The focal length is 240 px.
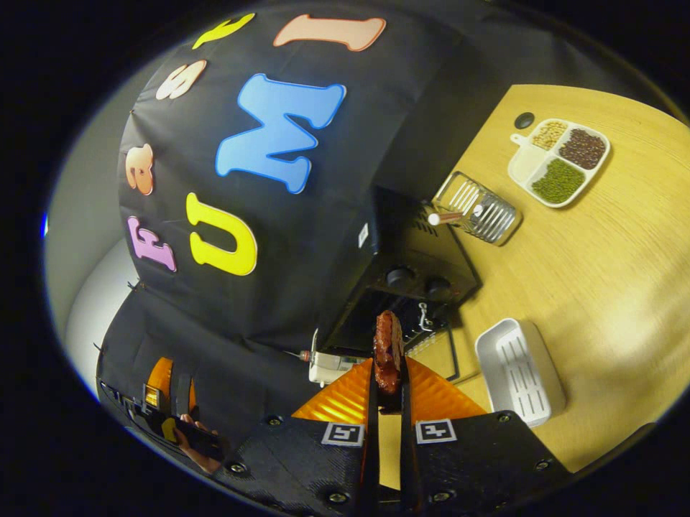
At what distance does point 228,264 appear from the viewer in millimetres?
754

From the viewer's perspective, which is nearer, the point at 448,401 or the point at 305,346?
the point at 448,401

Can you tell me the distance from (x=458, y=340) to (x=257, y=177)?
626mm

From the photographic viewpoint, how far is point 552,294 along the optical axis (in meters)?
0.183

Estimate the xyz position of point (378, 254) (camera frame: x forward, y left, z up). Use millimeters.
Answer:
(277, -40, 5)

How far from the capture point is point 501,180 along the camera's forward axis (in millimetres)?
311

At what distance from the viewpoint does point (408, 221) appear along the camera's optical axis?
347mm

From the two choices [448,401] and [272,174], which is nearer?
[448,401]

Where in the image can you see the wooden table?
(627,273)

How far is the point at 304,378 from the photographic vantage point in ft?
2.952

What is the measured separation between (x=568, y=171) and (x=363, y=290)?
0.351m

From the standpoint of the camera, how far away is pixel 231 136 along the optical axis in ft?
1.556

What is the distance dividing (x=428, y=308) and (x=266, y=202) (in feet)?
1.691

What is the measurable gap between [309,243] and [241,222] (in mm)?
228

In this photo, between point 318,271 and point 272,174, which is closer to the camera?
point 272,174

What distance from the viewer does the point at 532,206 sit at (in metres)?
0.239

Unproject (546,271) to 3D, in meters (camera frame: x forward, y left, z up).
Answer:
(0.200, -0.243, -0.016)

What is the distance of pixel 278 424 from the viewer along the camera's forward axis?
6.2 centimetres
